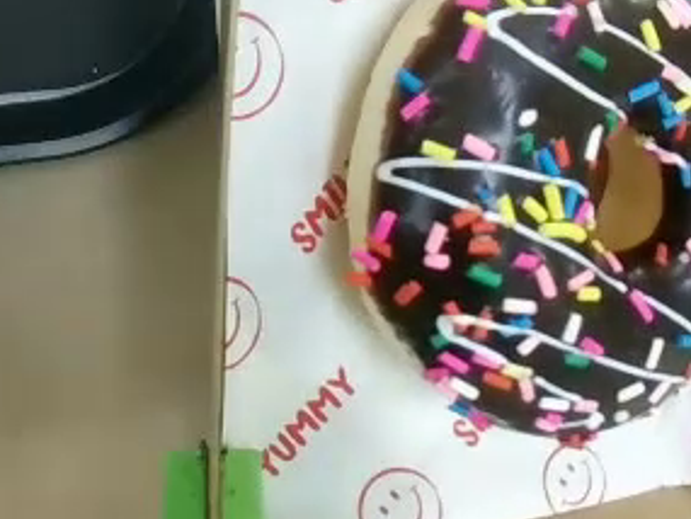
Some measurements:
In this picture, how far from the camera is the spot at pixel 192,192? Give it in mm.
222 millimeters
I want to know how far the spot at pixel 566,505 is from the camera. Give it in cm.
18 centimeters
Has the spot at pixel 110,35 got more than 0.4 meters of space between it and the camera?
No
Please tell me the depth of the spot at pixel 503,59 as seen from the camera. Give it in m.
0.12 meters
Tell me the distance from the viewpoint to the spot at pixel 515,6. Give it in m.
0.12 meters
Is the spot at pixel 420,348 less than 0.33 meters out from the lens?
Yes
